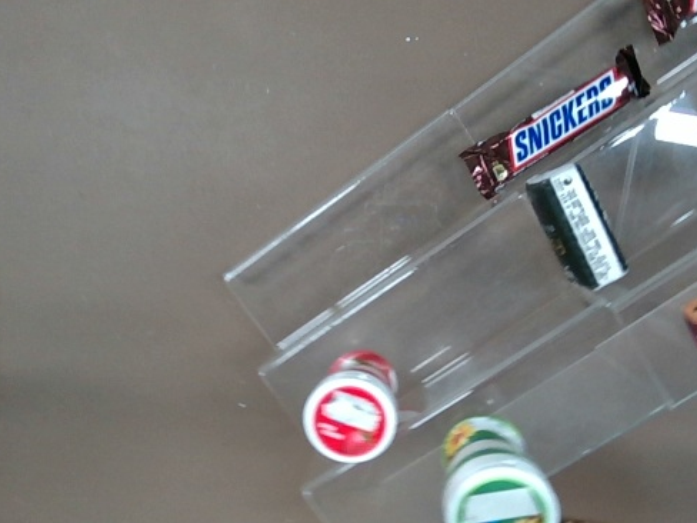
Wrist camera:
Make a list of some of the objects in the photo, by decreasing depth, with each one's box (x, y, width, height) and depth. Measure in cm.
- brown candy bar: [460, 46, 190, 153], 42.1 cm
- small black box: [526, 164, 101, 126], 32.7 cm

